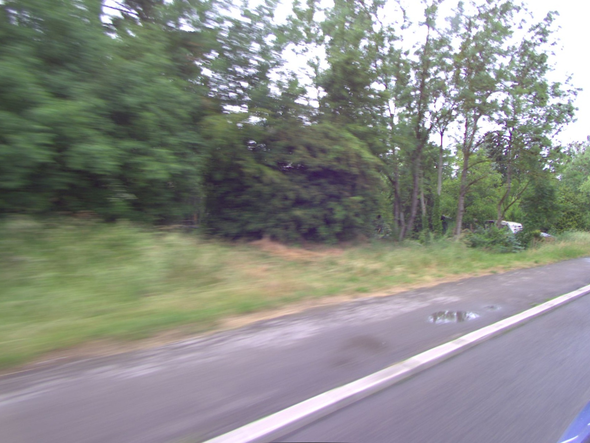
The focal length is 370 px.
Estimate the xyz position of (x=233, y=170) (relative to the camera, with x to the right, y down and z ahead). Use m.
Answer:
(-1.71, -1.39, 10.40)

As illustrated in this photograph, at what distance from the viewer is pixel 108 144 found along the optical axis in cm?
783

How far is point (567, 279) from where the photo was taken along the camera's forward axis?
838 centimetres

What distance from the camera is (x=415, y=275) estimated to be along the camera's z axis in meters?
7.68

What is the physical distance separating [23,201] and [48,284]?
9.32 ft

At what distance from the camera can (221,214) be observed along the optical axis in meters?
11.0

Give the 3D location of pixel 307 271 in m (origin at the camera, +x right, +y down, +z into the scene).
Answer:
(0.28, 1.01, 7.81)

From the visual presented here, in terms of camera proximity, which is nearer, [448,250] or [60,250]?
[60,250]

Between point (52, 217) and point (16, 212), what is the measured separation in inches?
23.4

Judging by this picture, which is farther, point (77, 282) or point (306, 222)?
point (306, 222)

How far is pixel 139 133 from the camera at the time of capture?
27.5 feet

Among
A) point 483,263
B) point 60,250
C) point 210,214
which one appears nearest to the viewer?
point 60,250

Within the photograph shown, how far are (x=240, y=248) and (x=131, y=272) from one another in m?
3.75

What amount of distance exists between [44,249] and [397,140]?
31.2ft

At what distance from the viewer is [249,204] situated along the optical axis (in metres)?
10.8

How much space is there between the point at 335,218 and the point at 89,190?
6272 millimetres

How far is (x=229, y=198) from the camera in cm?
1040

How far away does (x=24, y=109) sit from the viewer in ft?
22.6

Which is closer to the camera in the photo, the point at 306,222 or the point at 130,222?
the point at 130,222

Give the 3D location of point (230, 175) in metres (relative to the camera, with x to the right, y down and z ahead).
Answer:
(-1.77, -1.21, 10.14)

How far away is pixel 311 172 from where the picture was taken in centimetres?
1059

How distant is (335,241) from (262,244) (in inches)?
88.2

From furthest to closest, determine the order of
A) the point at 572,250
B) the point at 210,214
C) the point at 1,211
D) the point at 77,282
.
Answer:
1. the point at 572,250
2. the point at 210,214
3. the point at 1,211
4. the point at 77,282
